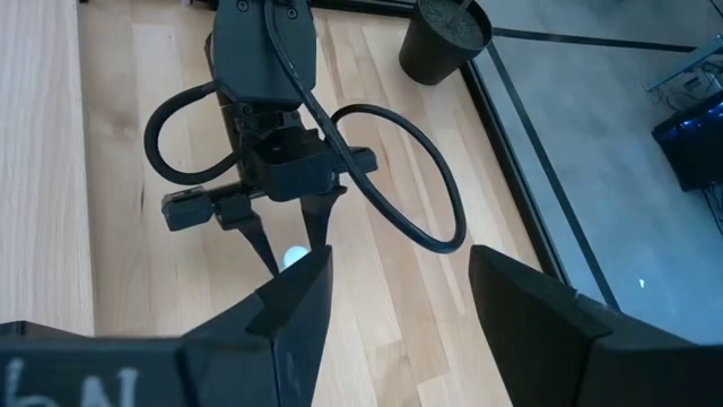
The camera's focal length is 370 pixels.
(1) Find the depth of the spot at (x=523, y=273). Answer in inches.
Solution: ~3.3in
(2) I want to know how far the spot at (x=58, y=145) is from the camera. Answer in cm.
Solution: ~31.0cm
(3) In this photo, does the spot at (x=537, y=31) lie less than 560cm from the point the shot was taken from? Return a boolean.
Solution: true
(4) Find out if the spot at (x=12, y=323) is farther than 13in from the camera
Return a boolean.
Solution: false
